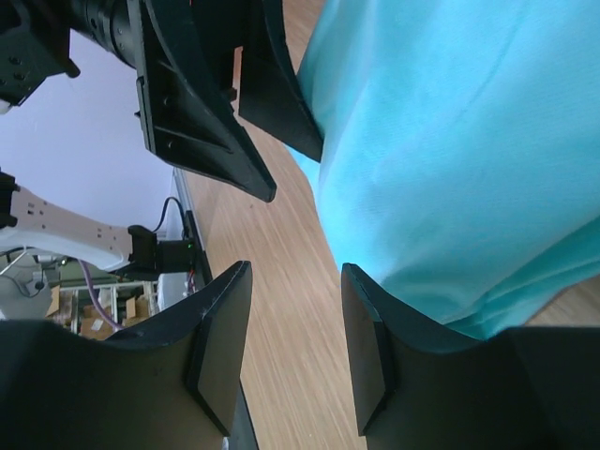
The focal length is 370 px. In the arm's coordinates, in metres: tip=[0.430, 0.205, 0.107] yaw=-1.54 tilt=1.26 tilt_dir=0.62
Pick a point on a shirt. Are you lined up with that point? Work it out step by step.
Shirt: pixel (450, 158)
Going straight down, the gripper lands at: (396, 264)
Offset right in the image ≈ 0.036 m
Offset up in the image ≈ 0.044 m
Image right, in the arm's axes = (cos(yaw), sin(yaw)) = (cos(-1.54), sin(-1.54)) = (0.031, -1.000)
Image up, in the arm's axes = (-sin(yaw), cos(yaw)) = (1.000, 0.031)
Move = offset right × image right + offset up × image up = 0.036 × (0.031, -1.000) + 0.044 × (1.000, 0.031) = (0.045, -0.035) m
Target = tip + move = (0.430, 0.205) + (0.045, -0.035) = (0.475, 0.170) m
Distance to move = √(0.045² + (-0.035)²) = 0.057 m
Lined up (within 0.02 m)? 0.057 ≥ 0.02, so no
